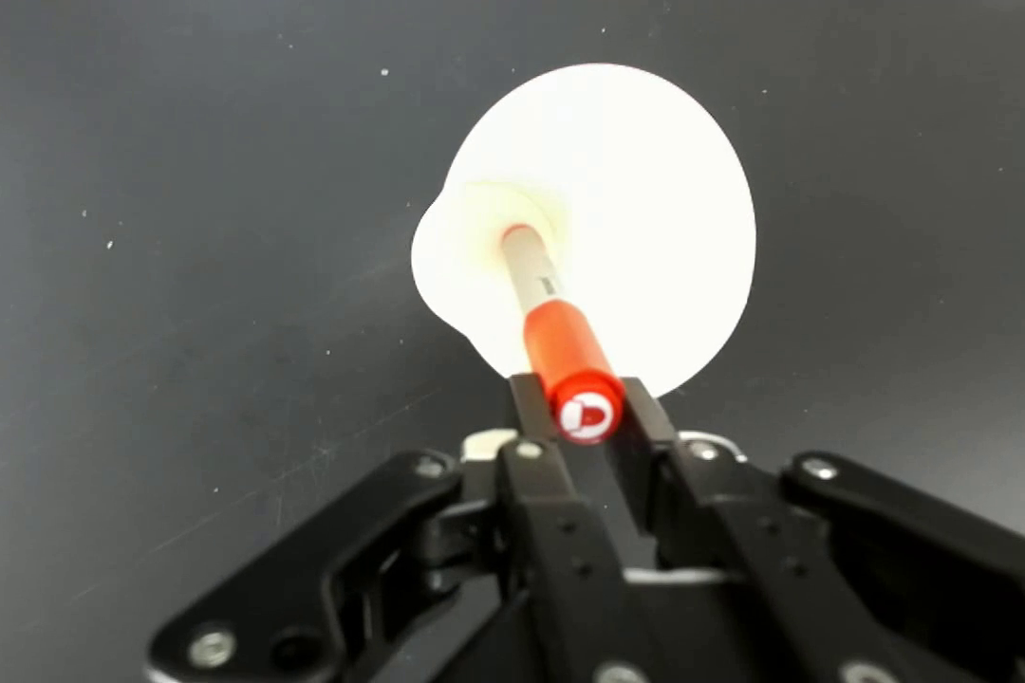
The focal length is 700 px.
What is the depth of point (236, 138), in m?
0.26
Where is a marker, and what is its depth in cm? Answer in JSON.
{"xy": [584, 387], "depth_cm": 15.0}
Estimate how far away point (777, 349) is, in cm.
33.7
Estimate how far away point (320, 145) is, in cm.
26.5
